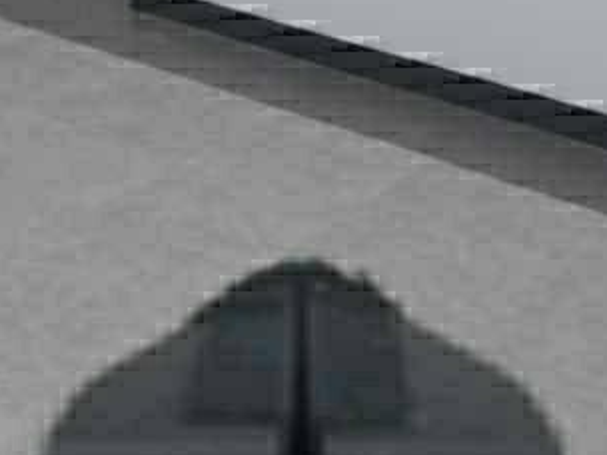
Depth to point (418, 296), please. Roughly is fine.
238 cm from the camera.
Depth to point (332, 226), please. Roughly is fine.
261 cm from the camera.
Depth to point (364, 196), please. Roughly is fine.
273 cm from the camera.
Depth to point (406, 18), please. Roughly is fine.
317 cm from the camera.
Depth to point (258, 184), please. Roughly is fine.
276 cm from the camera.
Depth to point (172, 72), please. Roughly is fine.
329 cm from the camera.
